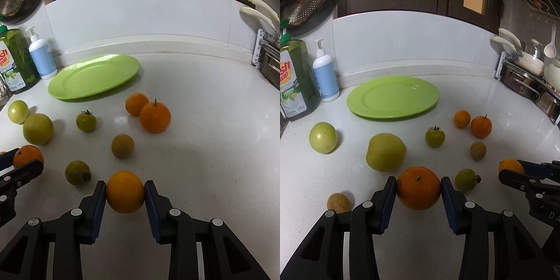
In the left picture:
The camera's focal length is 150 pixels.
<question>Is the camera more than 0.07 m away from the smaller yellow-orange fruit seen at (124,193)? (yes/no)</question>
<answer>Yes</answer>
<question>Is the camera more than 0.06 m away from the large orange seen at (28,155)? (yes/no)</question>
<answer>Yes</answer>
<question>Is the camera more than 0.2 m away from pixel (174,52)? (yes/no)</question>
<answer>Yes</answer>
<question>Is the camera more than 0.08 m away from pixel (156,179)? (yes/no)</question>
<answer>Yes</answer>
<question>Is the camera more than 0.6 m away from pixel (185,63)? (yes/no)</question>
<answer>No</answer>
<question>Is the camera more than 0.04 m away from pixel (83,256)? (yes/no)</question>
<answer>Yes</answer>
